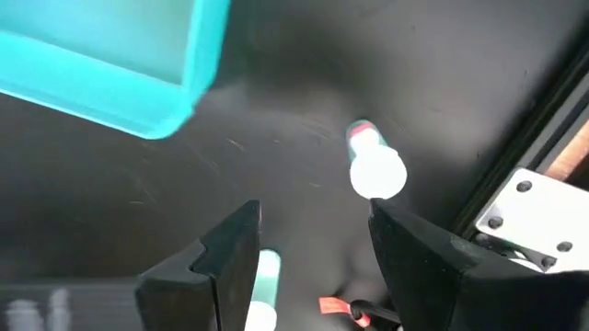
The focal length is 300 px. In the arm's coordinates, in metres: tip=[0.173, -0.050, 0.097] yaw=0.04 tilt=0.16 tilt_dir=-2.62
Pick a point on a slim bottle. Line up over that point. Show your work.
Slim bottle: at (376, 165)
Going straight down, the gripper lands at: (330, 127)
Offset right in the picture ≈ 0.024 m
Offset up in the picture ≈ 0.000 m
Picture right, in the arm's axes = (cos(yaw), sin(yaw)) = (cos(0.04), sin(0.04)) = (0.999, 0.040)
Picture up, in the arm's axes = (-sin(yaw), cos(yaw)) = (-0.040, 0.999)
Move = offset right * picture right + offset up * picture up = 0.024 * (0.999, 0.040) + 0.000 * (-0.040, 0.999) = (0.024, 0.001) m
New position = tip + move = (0.173, -0.050) + (0.024, 0.001) = (0.197, -0.049) m
Length of the move = sqrt(0.024^2 + 0.001^2) = 0.024 m
Lined up before moving (within 0.02 m)? 0.024 >= 0.02, so no
